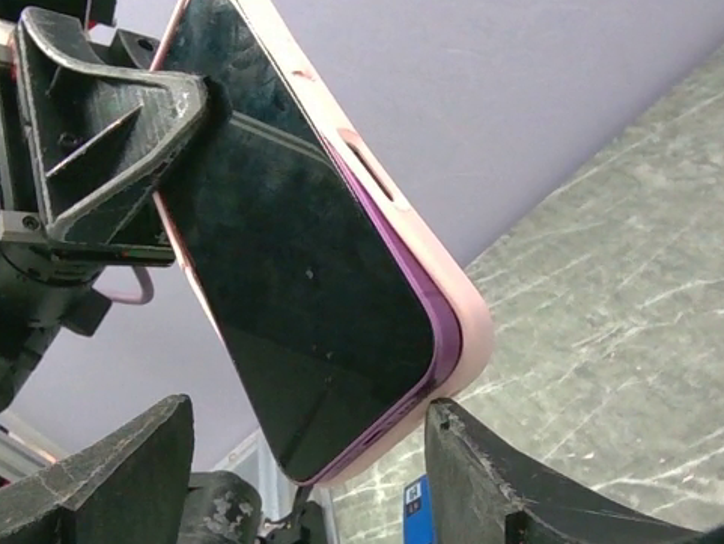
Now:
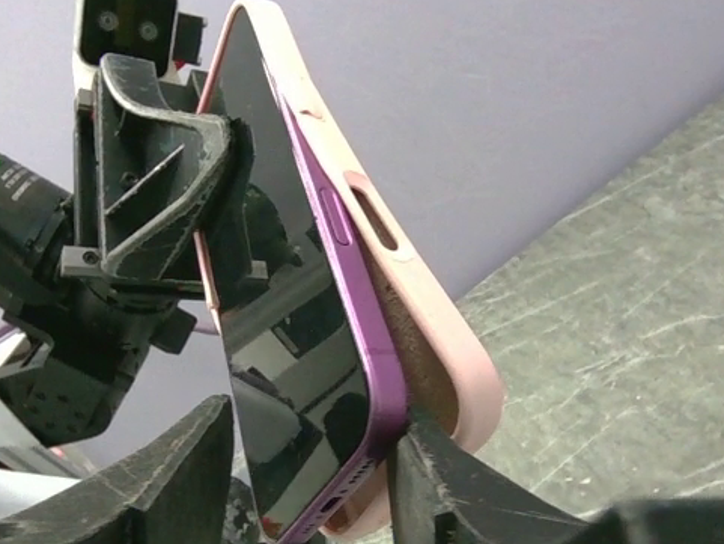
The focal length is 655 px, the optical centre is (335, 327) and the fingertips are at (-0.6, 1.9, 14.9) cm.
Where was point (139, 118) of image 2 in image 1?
[80, 75]
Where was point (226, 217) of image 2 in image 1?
[195, 177]
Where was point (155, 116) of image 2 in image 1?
[104, 74]
